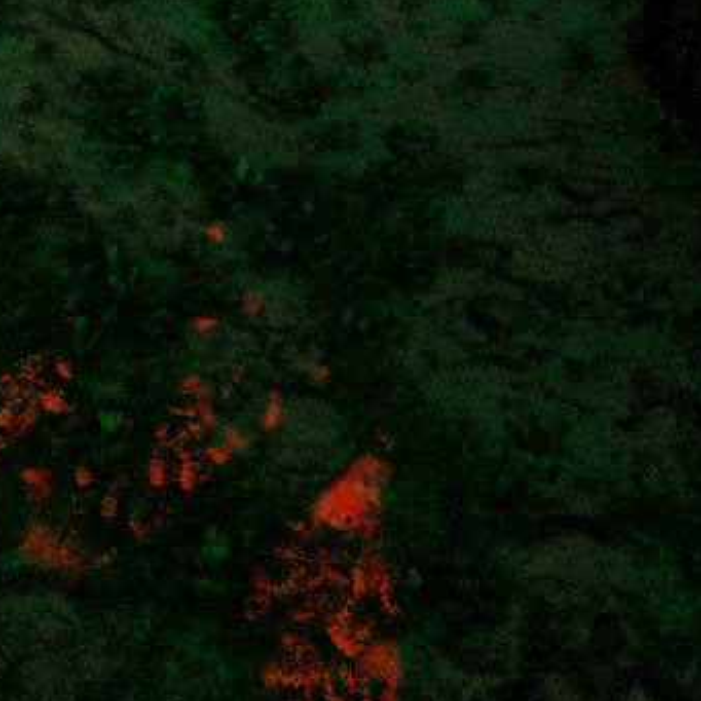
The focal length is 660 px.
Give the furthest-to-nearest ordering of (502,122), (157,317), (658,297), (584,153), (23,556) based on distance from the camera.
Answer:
(502,122) → (584,153) → (658,297) → (157,317) → (23,556)

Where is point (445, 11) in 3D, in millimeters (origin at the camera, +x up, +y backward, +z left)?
(7826, -14343, -2186)

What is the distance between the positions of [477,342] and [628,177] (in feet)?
13.4

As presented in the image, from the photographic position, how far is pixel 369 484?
22.1 feet

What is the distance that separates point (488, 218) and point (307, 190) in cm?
304

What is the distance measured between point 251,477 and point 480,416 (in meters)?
2.63

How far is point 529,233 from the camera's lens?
9186 mm

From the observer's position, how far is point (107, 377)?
6.73m

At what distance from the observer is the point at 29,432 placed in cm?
594

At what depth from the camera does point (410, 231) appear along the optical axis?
9443 millimetres

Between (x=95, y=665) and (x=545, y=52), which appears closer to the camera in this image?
(x=95, y=665)

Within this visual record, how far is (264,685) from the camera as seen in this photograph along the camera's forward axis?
197 inches

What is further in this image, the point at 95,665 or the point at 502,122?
the point at 502,122

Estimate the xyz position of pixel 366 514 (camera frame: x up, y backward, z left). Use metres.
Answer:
(-1.52, -6.44, -0.17)

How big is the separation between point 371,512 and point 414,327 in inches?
105

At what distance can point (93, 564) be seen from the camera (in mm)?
5375

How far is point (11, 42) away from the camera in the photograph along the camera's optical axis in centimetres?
922

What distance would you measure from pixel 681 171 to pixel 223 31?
28.1ft

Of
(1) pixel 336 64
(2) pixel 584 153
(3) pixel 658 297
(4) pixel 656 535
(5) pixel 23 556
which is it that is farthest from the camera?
(1) pixel 336 64

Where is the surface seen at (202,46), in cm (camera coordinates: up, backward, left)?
(557, -1151, 268)

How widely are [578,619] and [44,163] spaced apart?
308 inches

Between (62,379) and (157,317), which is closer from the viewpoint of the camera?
(62,379)

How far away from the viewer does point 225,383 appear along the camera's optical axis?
724 cm
